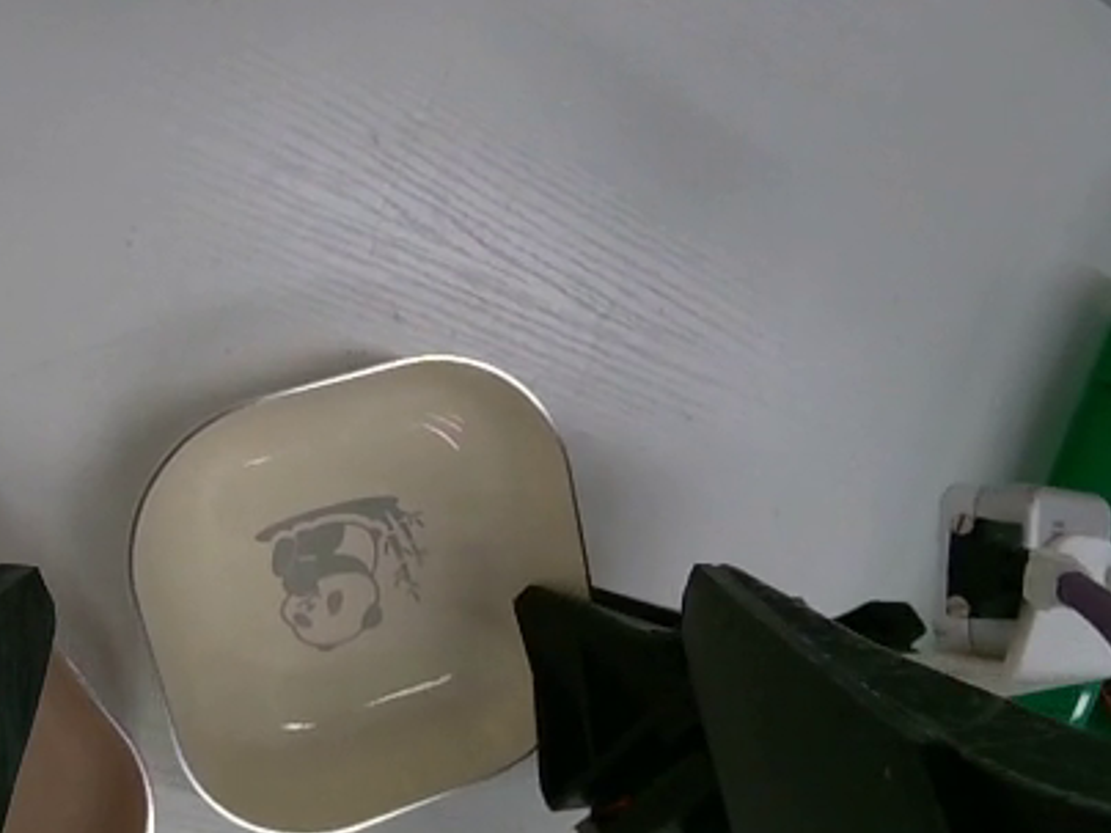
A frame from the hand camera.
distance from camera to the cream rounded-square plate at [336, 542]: 36 cm
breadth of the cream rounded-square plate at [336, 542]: 15 cm
